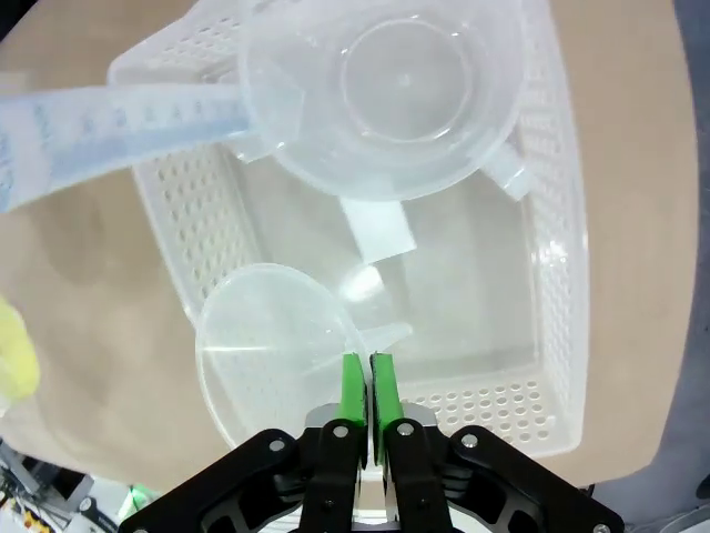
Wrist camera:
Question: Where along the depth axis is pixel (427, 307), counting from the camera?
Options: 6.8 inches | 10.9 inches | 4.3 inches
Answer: 10.9 inches

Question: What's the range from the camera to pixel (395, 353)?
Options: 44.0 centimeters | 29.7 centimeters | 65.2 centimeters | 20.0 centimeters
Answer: 29.7 centimeters

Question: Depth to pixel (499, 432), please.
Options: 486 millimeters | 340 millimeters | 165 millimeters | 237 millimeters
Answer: 237 millimeters

